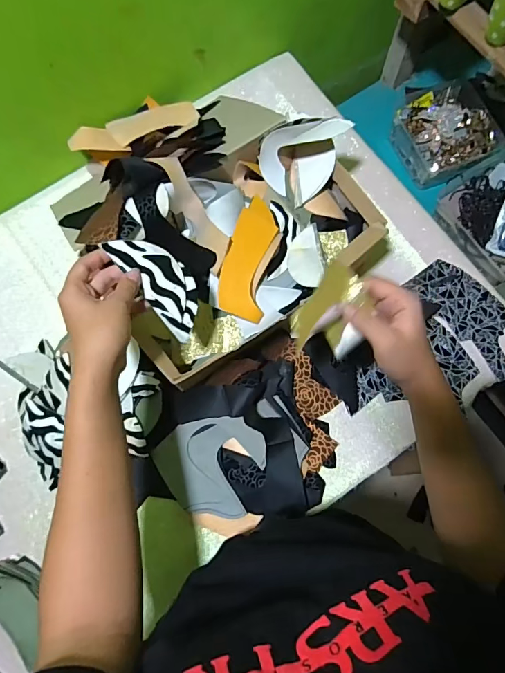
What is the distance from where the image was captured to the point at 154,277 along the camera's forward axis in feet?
1.422

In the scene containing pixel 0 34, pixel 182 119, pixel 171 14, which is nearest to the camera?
pixel 0 34

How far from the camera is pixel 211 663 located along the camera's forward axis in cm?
19.5

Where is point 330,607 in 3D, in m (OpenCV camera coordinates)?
(0.041, 0.143, 0.214)

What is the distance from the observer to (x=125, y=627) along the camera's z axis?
29.8cm

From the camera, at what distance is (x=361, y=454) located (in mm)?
540

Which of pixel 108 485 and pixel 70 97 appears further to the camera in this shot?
pixel 70 97

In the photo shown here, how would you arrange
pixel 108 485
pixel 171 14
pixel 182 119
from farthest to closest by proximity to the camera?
pixel 182 119, pixel 171 14, pixel 108 485

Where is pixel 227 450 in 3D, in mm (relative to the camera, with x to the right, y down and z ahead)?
(-30, 145, 528)

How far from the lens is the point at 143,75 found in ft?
1.945

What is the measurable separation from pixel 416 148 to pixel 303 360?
0.456m

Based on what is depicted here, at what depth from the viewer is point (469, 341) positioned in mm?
565

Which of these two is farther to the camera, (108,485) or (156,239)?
(156,239)

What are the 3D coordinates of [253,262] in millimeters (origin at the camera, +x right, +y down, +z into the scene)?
(2, -87, 503)

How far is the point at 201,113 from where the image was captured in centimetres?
64.0

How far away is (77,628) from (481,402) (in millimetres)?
1254

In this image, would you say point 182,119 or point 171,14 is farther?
point 182,119

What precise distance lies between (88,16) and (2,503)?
0.586 metres

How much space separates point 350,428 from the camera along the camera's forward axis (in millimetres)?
551

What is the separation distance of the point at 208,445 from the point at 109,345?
0.215m

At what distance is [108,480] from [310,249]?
349 mm

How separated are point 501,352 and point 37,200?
694mm

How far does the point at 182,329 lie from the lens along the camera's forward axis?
462 millimetres
